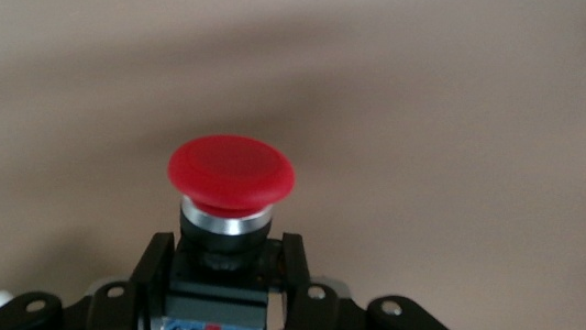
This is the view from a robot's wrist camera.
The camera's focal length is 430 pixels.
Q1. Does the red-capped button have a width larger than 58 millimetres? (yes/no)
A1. No

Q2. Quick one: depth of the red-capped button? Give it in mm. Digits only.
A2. 128

